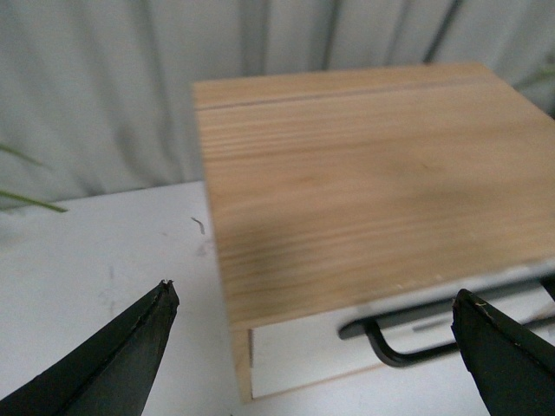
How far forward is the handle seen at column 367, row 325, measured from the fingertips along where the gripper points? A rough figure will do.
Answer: Something like 9 centimetres.
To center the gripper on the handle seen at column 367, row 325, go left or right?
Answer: It's right for the handle seen at column 367, row 325.
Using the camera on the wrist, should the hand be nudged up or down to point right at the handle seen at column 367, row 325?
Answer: Go down.
